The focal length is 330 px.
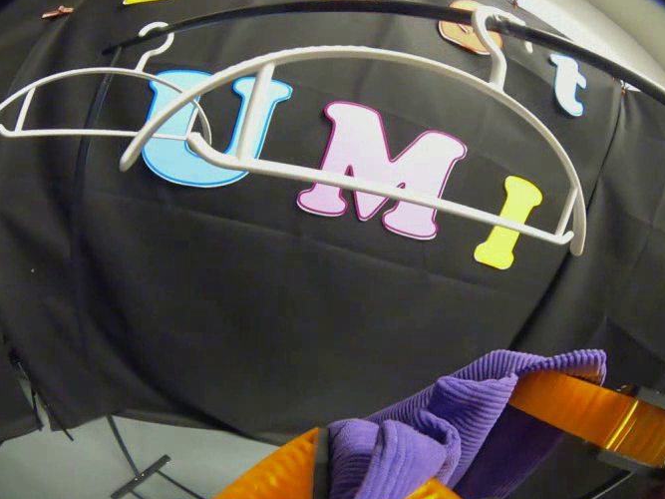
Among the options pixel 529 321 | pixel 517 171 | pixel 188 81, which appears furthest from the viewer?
pixel 529 321

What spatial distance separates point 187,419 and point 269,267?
0.72 m

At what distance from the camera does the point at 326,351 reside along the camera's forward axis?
2.571ft

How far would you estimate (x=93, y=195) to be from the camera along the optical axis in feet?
1.92

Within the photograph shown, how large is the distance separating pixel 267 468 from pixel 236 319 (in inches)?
26.79

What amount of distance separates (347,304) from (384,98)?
533mm

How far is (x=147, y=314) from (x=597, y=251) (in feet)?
4.33

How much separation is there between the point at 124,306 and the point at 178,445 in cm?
65.3

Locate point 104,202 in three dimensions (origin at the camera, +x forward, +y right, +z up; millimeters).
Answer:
(593, -524, 140)

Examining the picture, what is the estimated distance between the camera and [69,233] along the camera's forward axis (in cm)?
61.2

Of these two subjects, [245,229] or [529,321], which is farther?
[529,321]

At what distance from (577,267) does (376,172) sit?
0.71 meters

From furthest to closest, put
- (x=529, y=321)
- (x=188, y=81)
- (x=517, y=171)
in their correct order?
(x=529, y=321) → (x=517, y=171) → (x=188, y=81)

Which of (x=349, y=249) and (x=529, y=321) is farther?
(x=529, y=321)

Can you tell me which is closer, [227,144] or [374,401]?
[227,144]

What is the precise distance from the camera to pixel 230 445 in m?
0.92

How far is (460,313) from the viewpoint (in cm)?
79.1

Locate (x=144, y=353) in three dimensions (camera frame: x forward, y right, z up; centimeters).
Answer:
(74.2, -53.7, -32.0)

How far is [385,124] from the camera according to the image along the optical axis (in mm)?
612

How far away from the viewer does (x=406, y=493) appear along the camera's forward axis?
68 mm

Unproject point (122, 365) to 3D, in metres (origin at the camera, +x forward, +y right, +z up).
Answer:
(0.751, -0.643, -0.380)

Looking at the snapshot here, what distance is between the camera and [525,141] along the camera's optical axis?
631mm

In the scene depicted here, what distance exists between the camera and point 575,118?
0.60m
